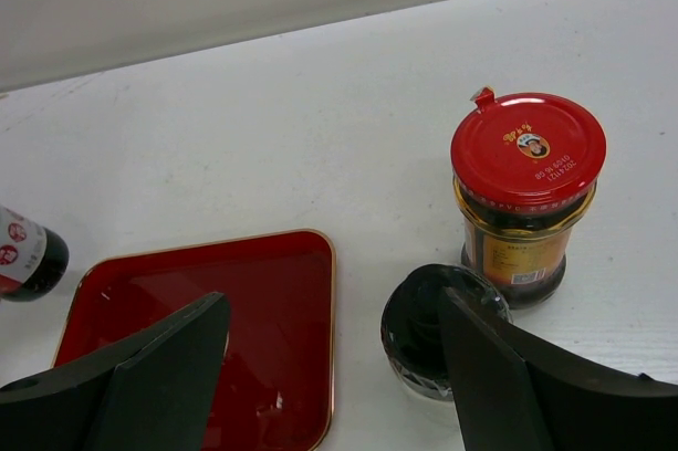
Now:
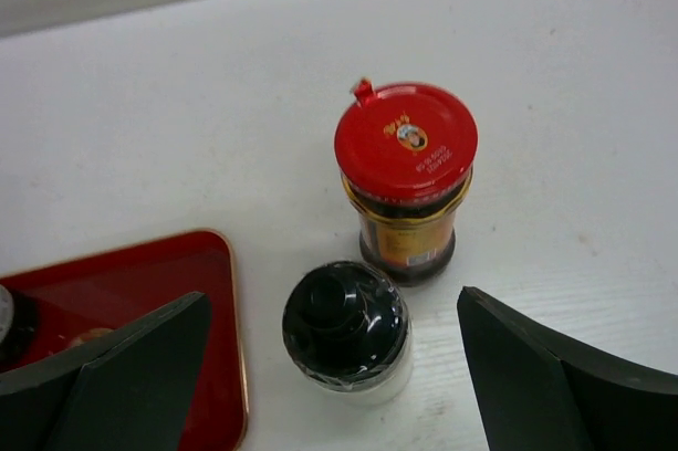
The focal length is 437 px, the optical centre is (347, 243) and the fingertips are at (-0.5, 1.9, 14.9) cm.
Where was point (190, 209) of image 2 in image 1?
[298, 213]
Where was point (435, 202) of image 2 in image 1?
[552, 214]
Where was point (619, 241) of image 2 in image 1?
out of view
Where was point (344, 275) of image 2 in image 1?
[453, 275]
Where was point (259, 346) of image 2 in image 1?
[349, 350]
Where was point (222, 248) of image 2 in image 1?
[325, 249]
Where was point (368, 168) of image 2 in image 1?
[484, 173]
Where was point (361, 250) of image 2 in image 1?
[462, 264]
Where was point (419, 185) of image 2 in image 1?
[537, 193]
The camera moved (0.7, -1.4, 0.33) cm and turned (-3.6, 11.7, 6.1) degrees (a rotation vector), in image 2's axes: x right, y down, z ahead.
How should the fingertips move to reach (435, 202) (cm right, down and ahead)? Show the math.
In image 1: (552, 214)
Lens distortion: small
Without the rotation = (552, 214) rotated by (3.6, -11.7, -6.1) degrees = (447, 173)
Disparity in y = 173 - 202 = -29 px
Pixels from centre = 173 - 243 = -70 px
Depth = (focal length × move down - pixels from centre × move ahead) / disparity = (437 × (-1.4) - (-70) × 0.33) / (-29) = (-611.8 - (-23.1)) / (-29) = -588.7 / (-29) = 20.3 cm
Right of the camera = (x - centre x) × depth / focal length = (435 - 347) × 20.3 / 437 = 4.1 cm
Down from the camera = (y - centre y) × depth / focal length = (202 - 243) × 20.3 / 437 = -1.9 cm
From the fingertips = (right, down, depth) - fingertips = (4.1, -1.9, 20.3) - (-0.5, 1.9, 14.9) = (4.6, -3.8, 5.4) cm
Is that point where the fingertips would close? no
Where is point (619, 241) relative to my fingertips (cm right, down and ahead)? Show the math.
In image 1: out of view, so can't triangulate
Estimated depth ≈ 30.3 cm
Right of the camera ≈ 19.2 cm
Down from the camera ≈ -0.2 cm
From the fingertips = (right, down, depth) - fingertips = (19.2, -0.2, 30.3) - (-0.5, 1.9, 14.9) = (19.7, -2.1, 15.4) cm
Is that point where the fingertips would close? no
